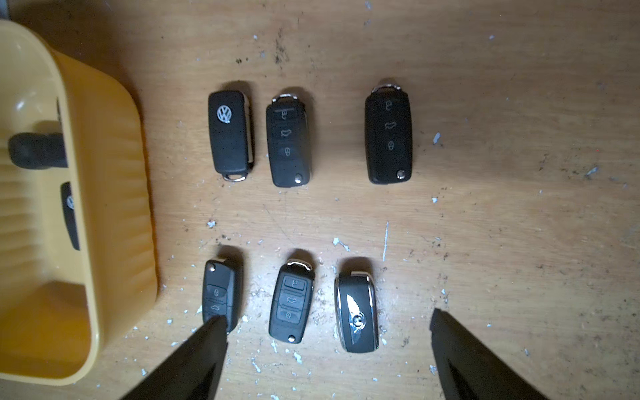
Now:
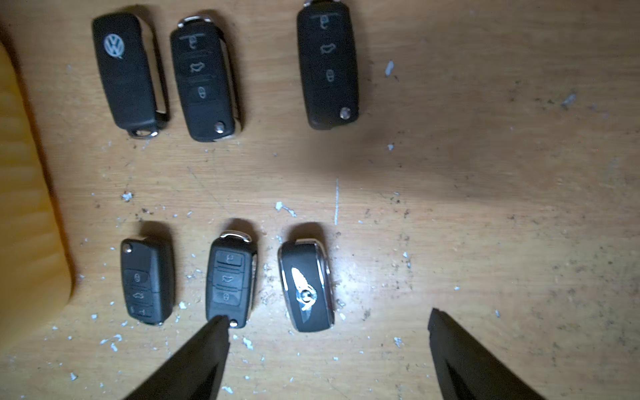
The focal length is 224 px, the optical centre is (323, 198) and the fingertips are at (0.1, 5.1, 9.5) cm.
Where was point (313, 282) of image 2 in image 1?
[364, 309]
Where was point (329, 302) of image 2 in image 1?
[375, 328]
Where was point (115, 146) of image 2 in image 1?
[207, 183]
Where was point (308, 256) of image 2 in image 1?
[361, 286]
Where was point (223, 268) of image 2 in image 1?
[288, 291]
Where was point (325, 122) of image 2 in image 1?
[384, 179]
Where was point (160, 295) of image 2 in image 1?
[232, 308]
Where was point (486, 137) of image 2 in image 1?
[518, 198]
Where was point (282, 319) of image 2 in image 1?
[330, 339]
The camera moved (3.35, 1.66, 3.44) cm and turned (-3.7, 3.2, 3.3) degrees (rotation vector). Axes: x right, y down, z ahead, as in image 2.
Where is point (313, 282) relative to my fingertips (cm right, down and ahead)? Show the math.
In image 1: (364, 309)
Lens distortion: small
With the camera's turn undone = (364, 309) rotated by (3.7, -3.2, -3.3) degrees = (356, 289)
Disparity in x = 356 - 313 = 43 px
Pixels from centre = 356 - 323 = 33 px
Depth = (focal length * move right - pixels from centre * move ahead) / disparity = (224 * 3.35 - 33 * 3.44) / 43 = (750.4 - 113.52) / 43 = 636.88 / 43 = 14.8 cm
Right of the camera ~ -0.7 cm
Down from the camera ~ 5.2 cm
From the fingertips = (right, down, depth) - fingertips = (-0.7, 5.2, 14.8) - (0.1, 5.1, 9.5) = (-0.8, 0.1, 5.3) cm
Between the fingers? no
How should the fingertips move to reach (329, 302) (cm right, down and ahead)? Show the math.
In image 1: (375, 328)
Lens distortion: small
With the camera's turn undone = (375, 328) rotated by (3.7, -3.2, -3.3) degrees = (367, 305)
Disparity in x = 367 - 329 = 38 px
Pixels from centre = 367 - 323 = 44 px
Depth = (focal length * move right - pixels from centre * move ahead) / disparity = (224 * 3.35 - 44 * 3.44) / 38 = (750.4 - 151.36) / 38 = 599.04 / 38 = 15.8 cm
Right of the camera ~ 0.4 cm
Down from the camera ~ 6.9 cm
From the fingertips = (right, down, depth) - fingertips = (0.4, 6.9, 15.8) - (0.1, 5.1, 9.5) = (0.3, 1.8, 6.3) cm
Between the fingers? no
